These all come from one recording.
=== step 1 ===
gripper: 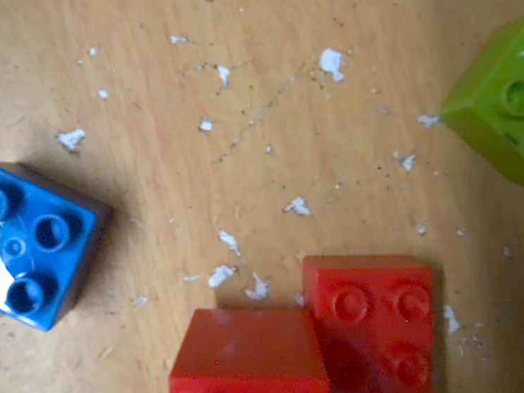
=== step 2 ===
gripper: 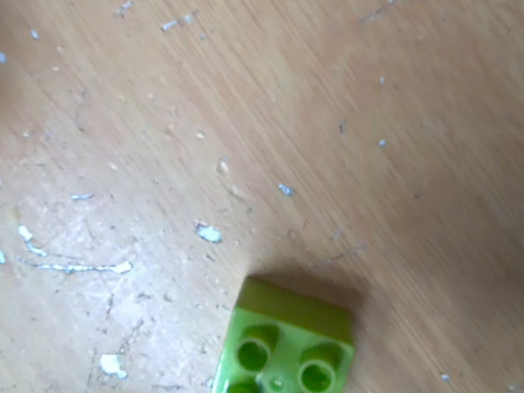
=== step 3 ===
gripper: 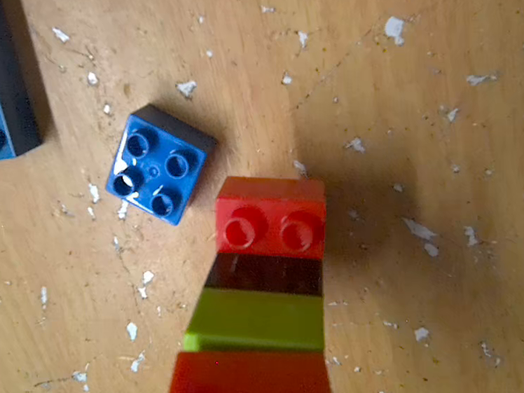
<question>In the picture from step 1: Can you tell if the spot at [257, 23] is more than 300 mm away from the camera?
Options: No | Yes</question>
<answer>No</answer>
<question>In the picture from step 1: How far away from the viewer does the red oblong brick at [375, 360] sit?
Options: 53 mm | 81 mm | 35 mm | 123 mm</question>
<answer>123 mm</answer>
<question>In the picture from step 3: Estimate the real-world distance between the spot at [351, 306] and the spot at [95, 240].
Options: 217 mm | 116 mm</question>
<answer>116 mm</answer>
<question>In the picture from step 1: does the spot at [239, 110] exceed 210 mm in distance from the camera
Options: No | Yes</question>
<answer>No</answer>
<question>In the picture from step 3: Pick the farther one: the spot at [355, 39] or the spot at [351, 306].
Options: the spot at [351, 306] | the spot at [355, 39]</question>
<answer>the spot at [351, 306]</answer>
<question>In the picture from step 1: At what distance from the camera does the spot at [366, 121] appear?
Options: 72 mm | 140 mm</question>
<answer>140 mm</answer>
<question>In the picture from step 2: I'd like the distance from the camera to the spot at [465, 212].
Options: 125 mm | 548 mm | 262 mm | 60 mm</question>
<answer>125 mm</answer>
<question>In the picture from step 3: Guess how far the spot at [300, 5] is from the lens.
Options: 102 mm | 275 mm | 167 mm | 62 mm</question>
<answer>167 mm</answer>
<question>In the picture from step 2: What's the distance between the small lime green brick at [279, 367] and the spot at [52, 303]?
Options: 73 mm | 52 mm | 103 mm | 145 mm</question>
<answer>73 mm</answer>
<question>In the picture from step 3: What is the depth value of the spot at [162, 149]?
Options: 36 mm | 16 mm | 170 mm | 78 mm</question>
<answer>170 mm</answer>
